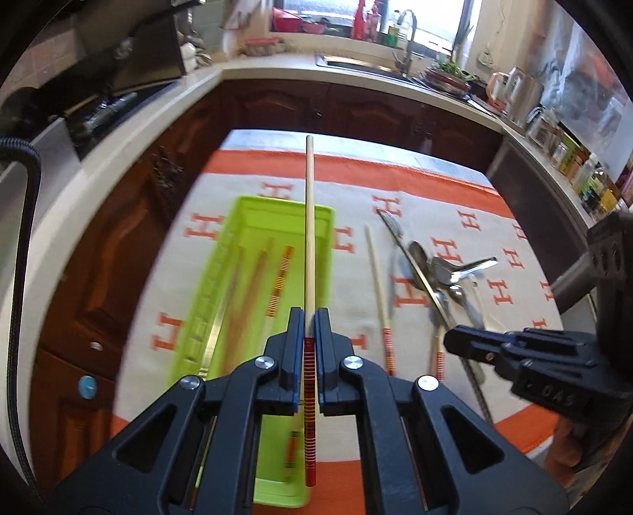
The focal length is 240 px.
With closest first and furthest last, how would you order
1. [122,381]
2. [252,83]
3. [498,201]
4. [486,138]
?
[122,381]
[498,201]
[252,83]
[486,138]

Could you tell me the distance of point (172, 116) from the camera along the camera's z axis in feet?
1.250

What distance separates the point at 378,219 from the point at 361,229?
3.9cm

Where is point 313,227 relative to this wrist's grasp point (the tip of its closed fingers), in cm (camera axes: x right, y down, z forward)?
(0.2, -4.8, 2.1)

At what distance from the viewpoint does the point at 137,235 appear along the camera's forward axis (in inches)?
14.24

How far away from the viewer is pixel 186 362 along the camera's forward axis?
171 mm

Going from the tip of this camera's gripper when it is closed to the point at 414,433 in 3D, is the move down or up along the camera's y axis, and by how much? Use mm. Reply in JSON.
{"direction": "down", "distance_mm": 26}

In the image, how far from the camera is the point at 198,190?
1.134ft

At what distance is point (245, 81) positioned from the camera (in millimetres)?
624

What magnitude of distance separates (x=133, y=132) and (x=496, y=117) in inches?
50.14

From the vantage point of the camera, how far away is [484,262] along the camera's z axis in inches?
11.47

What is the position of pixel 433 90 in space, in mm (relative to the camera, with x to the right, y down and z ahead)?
(479, -620, 715)

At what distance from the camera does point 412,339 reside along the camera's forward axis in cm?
23.8

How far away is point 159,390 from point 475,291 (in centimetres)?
40.5

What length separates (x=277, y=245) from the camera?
294mm

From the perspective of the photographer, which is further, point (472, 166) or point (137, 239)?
point (472, 166)

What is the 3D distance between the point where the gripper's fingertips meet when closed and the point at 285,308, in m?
0.120

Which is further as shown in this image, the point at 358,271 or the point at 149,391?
the point at 358,271

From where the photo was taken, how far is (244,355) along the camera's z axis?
0.208 metres

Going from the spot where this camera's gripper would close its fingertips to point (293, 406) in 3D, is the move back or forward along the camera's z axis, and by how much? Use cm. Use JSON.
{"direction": "back", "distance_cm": 6.3}

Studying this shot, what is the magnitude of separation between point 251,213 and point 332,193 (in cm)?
14.0

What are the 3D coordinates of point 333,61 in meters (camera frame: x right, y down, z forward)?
(0.105, -0.856, 0.865)

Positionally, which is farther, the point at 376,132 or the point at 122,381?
the point at 376,132

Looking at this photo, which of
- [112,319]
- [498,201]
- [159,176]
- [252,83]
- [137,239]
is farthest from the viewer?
[252,83]

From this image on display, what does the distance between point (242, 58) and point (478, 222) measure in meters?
0.980

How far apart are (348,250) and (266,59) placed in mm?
853

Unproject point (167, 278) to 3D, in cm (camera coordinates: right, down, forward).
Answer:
(-16.7, 3.4, 24.9)
